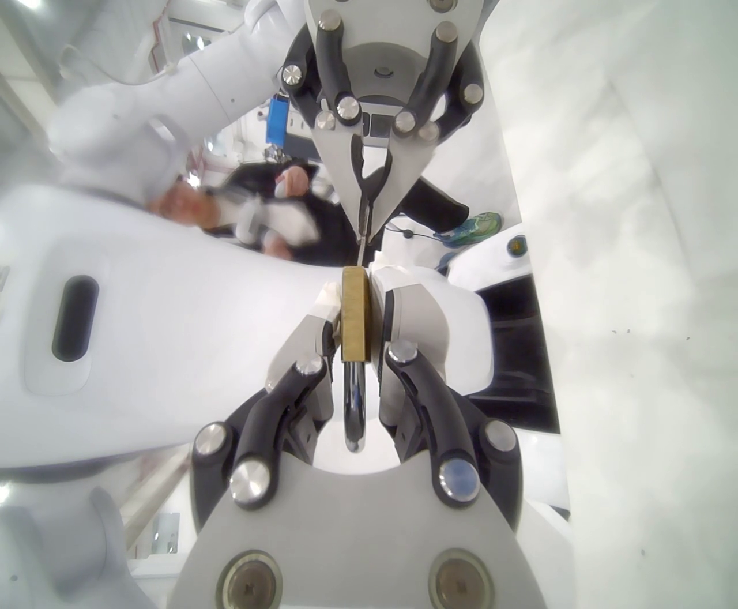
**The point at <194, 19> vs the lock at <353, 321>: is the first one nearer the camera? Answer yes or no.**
no

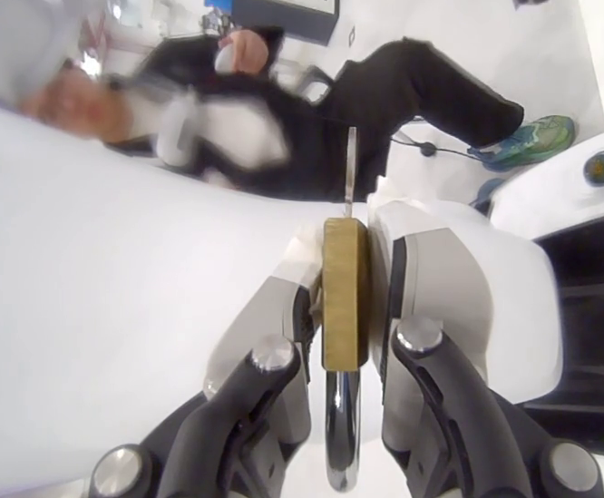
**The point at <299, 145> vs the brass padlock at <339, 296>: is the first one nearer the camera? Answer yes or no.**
no

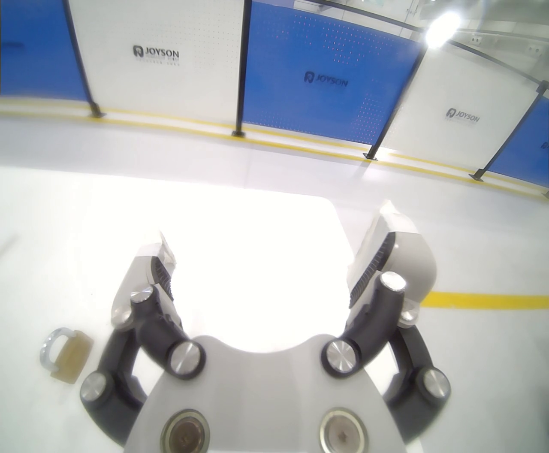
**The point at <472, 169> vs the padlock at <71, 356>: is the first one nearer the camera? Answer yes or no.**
no

